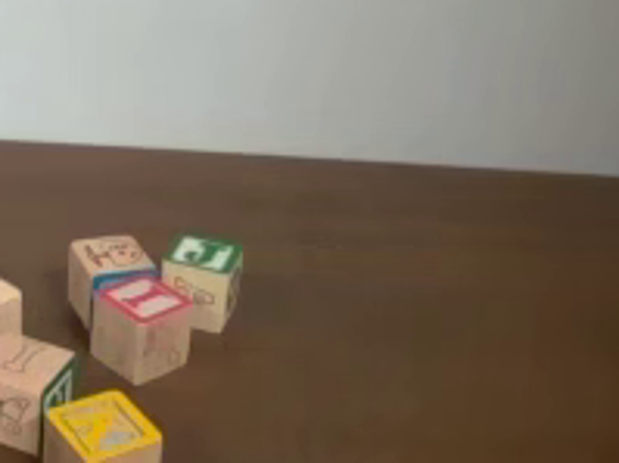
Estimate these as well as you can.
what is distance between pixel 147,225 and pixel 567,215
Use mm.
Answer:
Looks like 242 millimetres.
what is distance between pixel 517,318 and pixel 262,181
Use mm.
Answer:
Looks like 167 millimetres.
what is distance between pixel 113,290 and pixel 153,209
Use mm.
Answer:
Looks like 150 millimetres.
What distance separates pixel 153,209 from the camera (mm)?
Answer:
Close to 551 millimetres.
